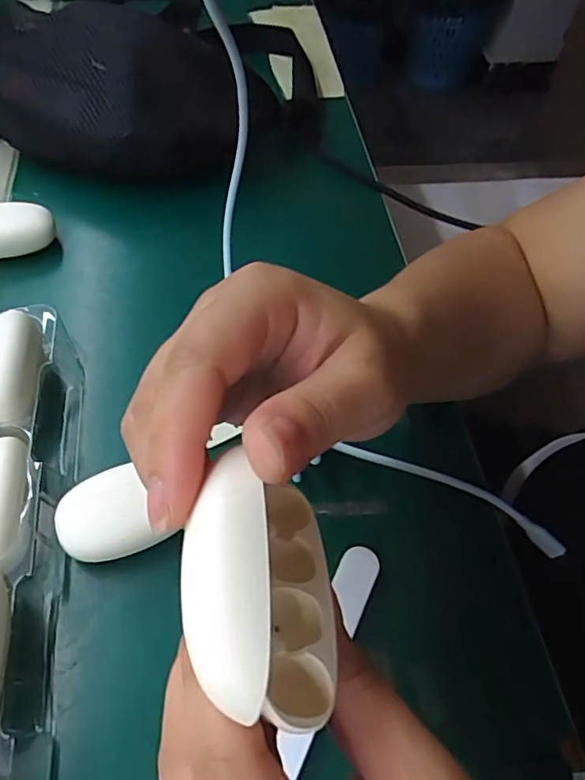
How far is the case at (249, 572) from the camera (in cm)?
13.7
